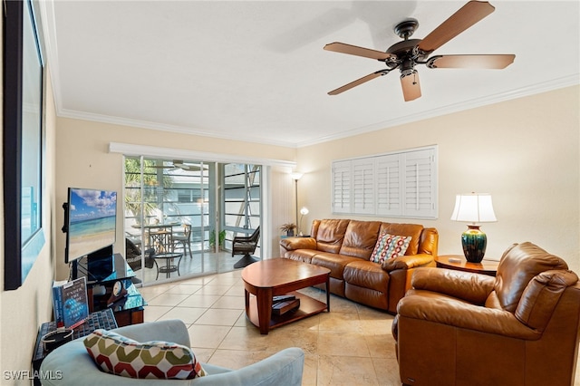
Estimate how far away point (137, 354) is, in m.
0.917
